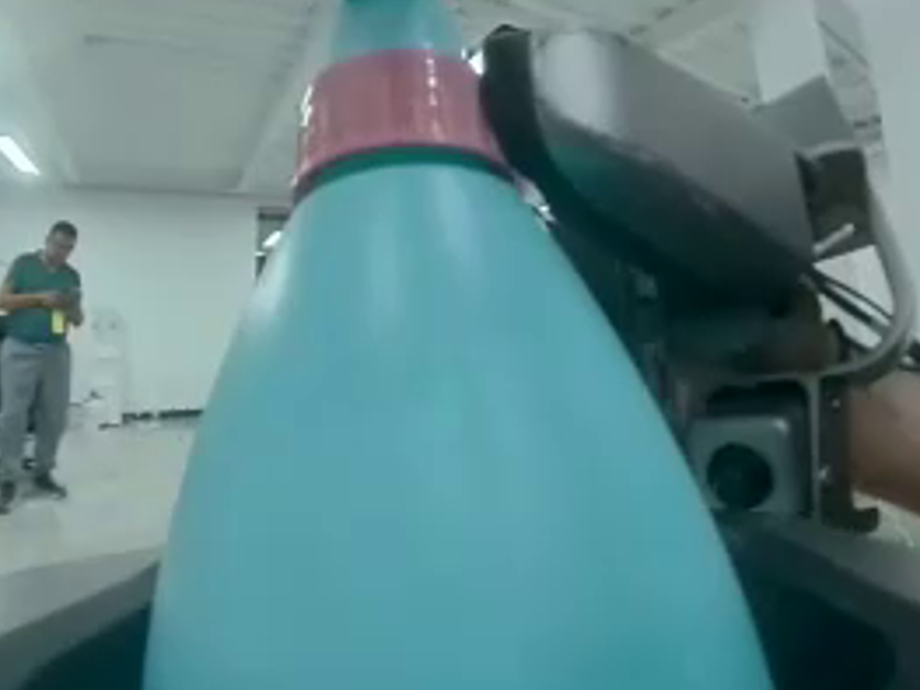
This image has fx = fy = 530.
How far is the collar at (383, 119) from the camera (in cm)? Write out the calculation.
Real size ≈ 2.6 cm
Edge pixels: (303, 127), (480, 110)
Size in pixels = √((480 - 303)² + (127 - 110)²) = 178 px
Depth = focal length · real size / size in pixels = 530 · 2.6 / 178 = 7.7 cm
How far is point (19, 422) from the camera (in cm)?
212.6
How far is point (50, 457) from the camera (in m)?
2.303
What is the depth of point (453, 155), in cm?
7.0
